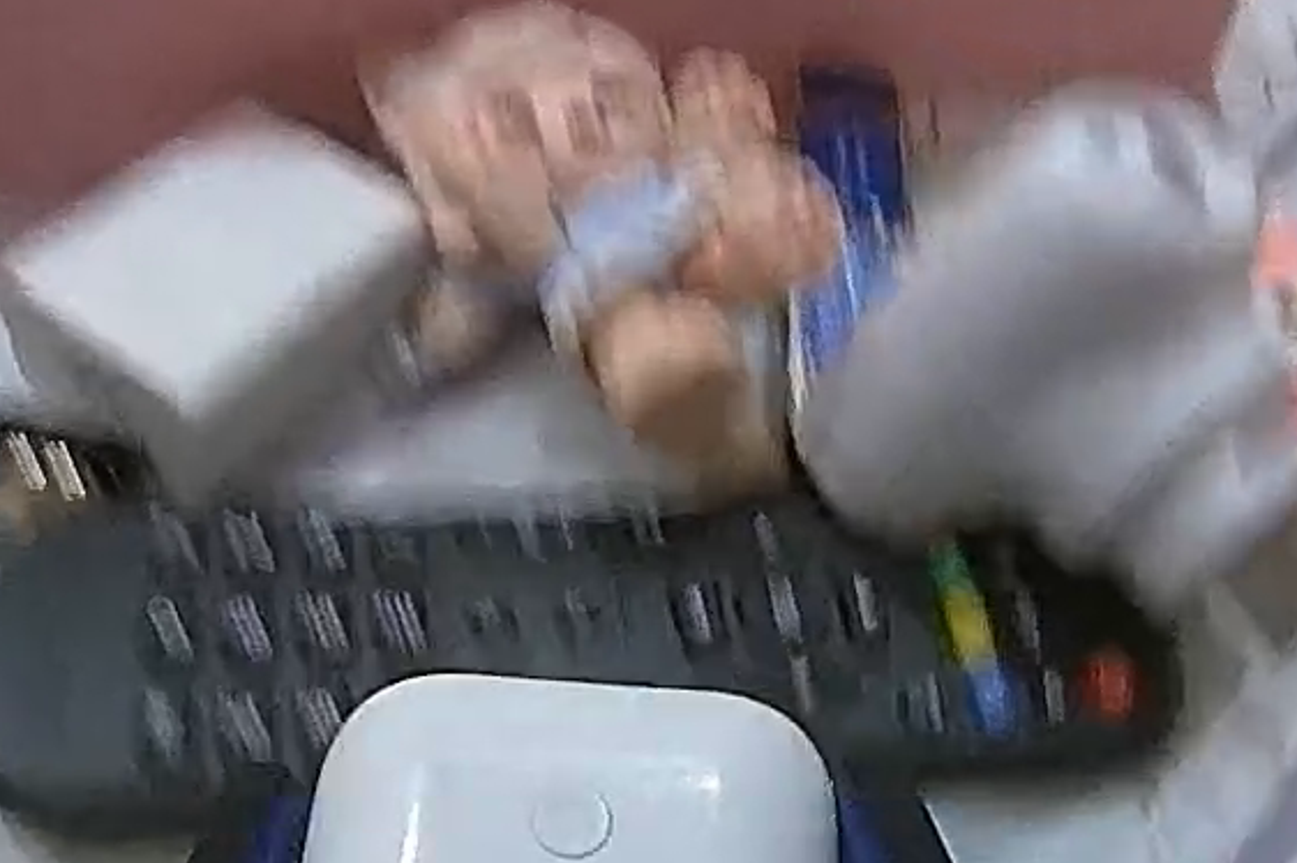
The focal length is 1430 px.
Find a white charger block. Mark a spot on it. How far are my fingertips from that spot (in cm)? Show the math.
Where the fingertips would meet: pixel (548, 803), depth ≈ 13.1 cm
White charger block: pixel (206, 303), depth ≈ 18.1 cm
Ahead = object depth − fingertip depth = 18.1 − 13.1 = 5.0 cm
Right of the fingertips ≈ -4.5 cm
Down from the fingertips ≈ -5.2 cm
Total distance = √(ahead² + right² + down²) = √(5.0² + (-4.5)² + (-5.2)²) = 8.5 cm
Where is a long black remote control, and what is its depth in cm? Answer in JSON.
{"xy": [153, 668], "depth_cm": 15.5}
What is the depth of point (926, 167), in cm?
23.5
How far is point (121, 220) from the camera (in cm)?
19.1
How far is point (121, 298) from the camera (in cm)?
18.1
